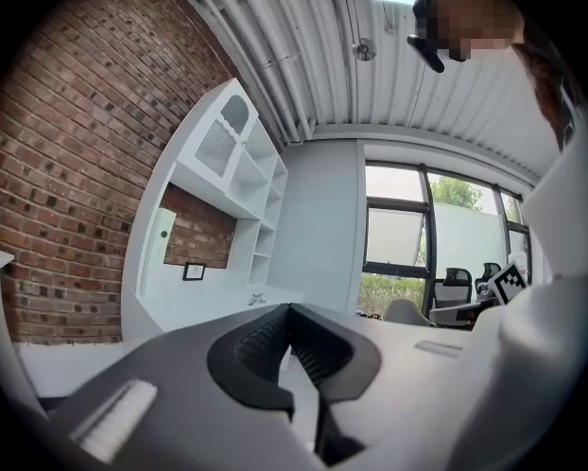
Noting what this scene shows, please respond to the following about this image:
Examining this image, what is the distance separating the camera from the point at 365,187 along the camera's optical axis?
1.534 m

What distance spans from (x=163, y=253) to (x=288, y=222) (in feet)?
4.440

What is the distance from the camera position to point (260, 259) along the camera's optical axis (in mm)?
1292

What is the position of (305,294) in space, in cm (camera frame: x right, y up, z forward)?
(12.5, -61.7, 141.8)

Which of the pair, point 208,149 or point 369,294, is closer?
point 208,149

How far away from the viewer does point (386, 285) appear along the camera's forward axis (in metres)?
1.571

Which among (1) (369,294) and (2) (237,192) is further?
(1) (369,294)

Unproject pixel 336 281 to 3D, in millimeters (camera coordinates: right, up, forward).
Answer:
(428, -466, 1379)

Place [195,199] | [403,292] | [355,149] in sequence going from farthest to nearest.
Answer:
[355,149]
[403,292]
[195,199]

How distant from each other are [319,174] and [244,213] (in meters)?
1.207

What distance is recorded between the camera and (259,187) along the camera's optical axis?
1129mm

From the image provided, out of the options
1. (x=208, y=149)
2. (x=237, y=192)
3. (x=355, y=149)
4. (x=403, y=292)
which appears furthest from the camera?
(x=355, y=149)

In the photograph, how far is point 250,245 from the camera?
1.038 m

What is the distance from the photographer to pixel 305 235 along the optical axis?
158.0cm

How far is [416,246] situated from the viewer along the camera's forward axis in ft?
5.147

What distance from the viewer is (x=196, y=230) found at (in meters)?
0.851

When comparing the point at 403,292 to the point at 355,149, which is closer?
the point at 403,292

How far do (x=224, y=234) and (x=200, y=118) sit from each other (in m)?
0.855

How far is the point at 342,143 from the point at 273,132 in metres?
0.980

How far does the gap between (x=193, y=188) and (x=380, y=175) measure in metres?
2.320

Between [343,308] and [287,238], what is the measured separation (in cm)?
95.6

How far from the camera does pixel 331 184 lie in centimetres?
165.7

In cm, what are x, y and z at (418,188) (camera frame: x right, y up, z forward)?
(184.7, 69.3, 167.8)
